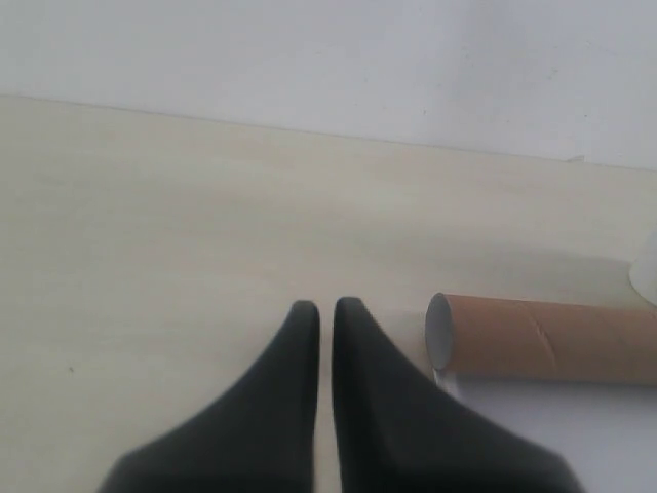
How much more depth does the spot at <273, 232> have than the spot at <176, 339>? -> 12.0 centimeters
By what amount is the spot at <127, 16> deeper than the spot at <282, 238>? -> 13.0 centimeters
Is the spot at <420, 314> out past 90 centimeters from the camera? (yes/no) -> No
What's the distance from my viewpoint to the spot at <593, 192>? -> 61.7 centimeters
Please tell me the depth of the spot at <527, 271> as seen from the camera. -> 46.4 centimeters
